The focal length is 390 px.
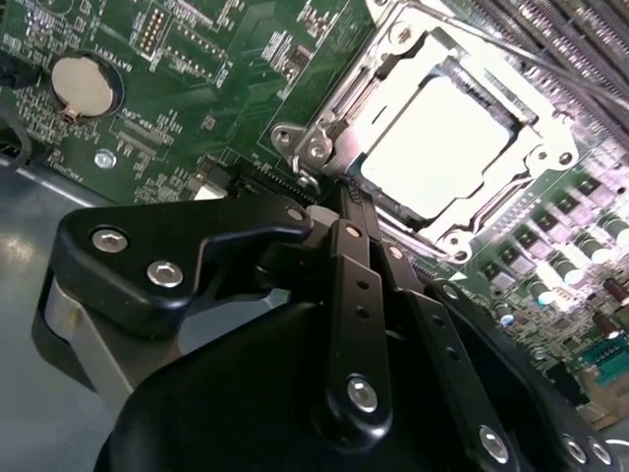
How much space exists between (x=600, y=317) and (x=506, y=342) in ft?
0.406

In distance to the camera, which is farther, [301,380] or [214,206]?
[214,206]

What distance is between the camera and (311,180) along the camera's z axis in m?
0.153

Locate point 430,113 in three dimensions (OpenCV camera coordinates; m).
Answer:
(0.041, -0.041, 0.135)

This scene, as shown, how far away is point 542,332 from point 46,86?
0.248 metres

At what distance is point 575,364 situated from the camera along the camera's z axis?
214mm

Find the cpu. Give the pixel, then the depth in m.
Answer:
(437, 139), 0.139 m

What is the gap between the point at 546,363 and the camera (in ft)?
0.706

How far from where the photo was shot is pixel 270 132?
0.146 m

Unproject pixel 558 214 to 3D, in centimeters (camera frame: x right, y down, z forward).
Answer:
(10.4, -0.8, 16.4)

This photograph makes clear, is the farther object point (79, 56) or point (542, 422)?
point (79, 56)

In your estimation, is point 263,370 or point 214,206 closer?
point 263,370

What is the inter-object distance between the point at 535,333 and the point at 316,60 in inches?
6.91

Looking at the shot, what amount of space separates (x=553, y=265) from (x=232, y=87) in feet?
0.528

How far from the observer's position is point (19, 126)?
0.423 feet

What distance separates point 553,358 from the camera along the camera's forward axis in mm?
214

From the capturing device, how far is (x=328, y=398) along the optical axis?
0.062 m

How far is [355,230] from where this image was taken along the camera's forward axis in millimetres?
126
